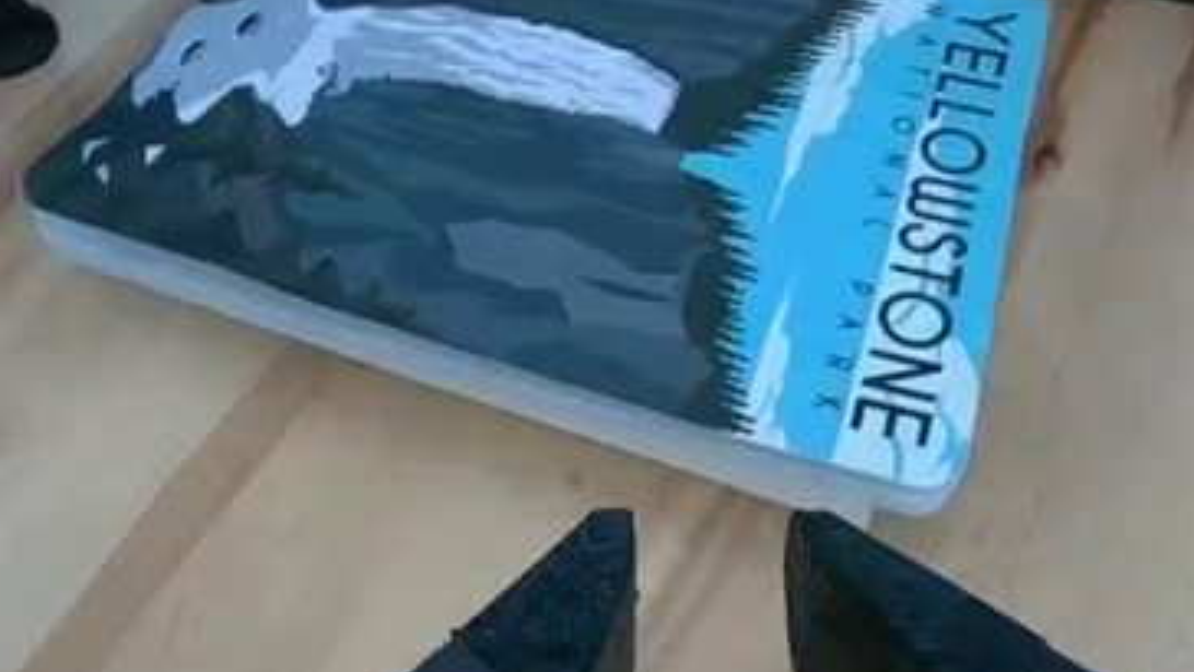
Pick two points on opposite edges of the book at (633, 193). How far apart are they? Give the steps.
True span ≈ 21.2 cm
Edges: (117, 91), (1002, 266)
Span in the image = √((1002 - 117)² + (266 - 91)²) = 902 px
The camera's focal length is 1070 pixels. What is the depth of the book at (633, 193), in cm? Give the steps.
Distance = focal length × true span / span in the image = 1070 × 21.2 / 902 = 25.1 cm
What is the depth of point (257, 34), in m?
0.272
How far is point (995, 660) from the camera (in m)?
0.071
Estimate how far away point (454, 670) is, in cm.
7.1
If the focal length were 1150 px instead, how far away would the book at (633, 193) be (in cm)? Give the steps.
Distance = focal length × true span / span in the image = 1150 × 21.2 / 902 = 27.0 cm
